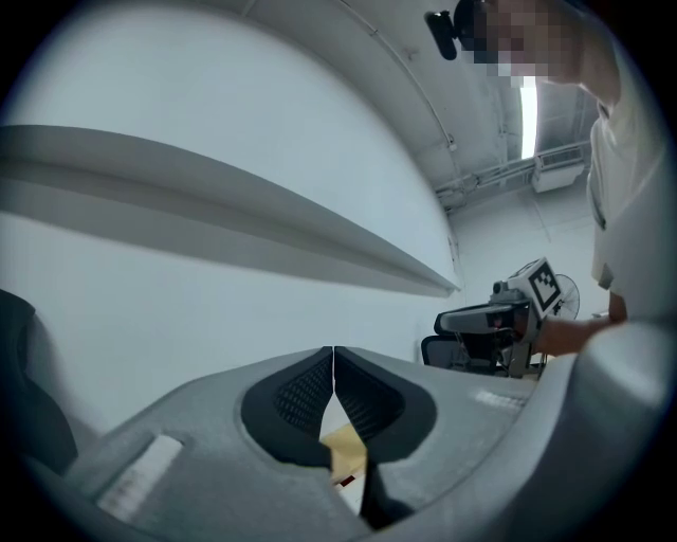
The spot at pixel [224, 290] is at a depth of 0.340 m.
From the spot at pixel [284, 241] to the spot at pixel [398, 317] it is 0.740 m.
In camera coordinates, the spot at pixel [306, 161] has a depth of 0.374 m.
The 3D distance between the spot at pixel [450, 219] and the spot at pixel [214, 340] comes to 3.567 m.
